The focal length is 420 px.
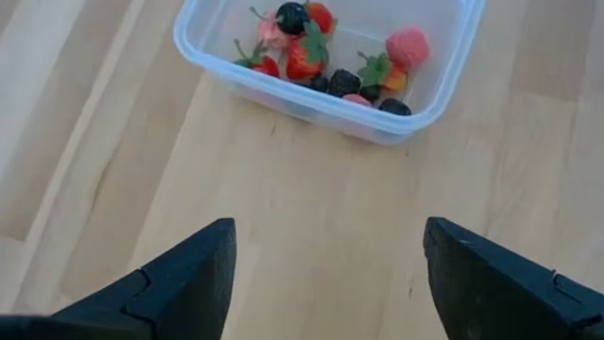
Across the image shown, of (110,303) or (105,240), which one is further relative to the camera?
(105,240)

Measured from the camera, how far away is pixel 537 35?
32.5 cm

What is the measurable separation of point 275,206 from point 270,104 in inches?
3.10

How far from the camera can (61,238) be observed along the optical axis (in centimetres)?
32.2

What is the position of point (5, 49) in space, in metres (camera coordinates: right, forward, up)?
(-0.278, 0.376, 0.113)

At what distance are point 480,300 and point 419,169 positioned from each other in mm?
232

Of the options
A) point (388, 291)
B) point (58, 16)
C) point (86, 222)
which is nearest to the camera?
point (388, 291)

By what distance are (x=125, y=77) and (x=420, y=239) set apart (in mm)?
275

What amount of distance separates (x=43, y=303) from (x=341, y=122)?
10.35 inches

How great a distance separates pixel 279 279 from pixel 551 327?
0.801 feet

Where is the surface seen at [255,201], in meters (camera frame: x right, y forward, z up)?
(-0.035, 0.314, -0.024)

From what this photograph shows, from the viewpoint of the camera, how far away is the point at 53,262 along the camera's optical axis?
0.318m

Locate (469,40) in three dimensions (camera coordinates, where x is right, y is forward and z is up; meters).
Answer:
(0.095, 0.241, 0.073)

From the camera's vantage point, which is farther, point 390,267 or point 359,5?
point 359,5

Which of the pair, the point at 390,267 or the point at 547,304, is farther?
the point at 390,267

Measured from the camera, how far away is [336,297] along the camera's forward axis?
29.1 cm

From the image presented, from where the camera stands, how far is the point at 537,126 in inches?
12.10

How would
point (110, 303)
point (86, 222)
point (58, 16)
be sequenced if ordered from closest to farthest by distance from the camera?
point (110, 303)
point (86, 222)
point (58, 16)

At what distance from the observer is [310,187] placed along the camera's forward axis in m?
0.312

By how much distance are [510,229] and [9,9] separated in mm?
477

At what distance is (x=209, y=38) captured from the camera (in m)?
0.284

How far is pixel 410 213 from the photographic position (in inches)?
11.83

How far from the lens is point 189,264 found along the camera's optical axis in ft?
0.259
